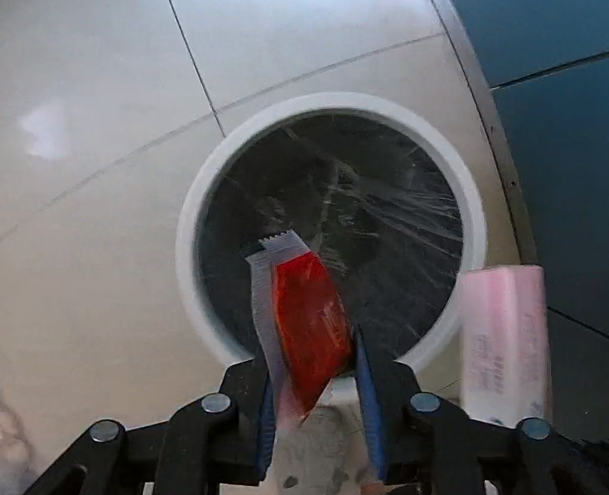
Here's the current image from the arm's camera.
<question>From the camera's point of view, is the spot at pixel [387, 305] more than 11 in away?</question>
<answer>Yes.</answer>
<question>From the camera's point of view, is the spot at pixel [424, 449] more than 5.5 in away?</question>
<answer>No.</answer>
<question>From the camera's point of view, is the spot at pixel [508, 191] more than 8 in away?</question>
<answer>Yes.</answer>
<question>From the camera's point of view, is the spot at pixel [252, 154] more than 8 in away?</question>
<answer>Yes.</answer>
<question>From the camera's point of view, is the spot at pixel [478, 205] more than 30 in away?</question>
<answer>No.</answer>
